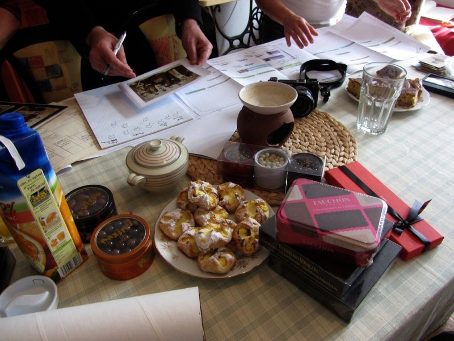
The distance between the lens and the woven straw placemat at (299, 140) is 107.9 centimeters.
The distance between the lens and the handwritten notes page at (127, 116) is 118.3 centimeters.
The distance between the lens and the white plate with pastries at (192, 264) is 77.6 centimeters.
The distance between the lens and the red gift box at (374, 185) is 89.5 centimeters.
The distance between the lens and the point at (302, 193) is 75.0 centimeters.
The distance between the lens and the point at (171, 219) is 82.5 centimeters.
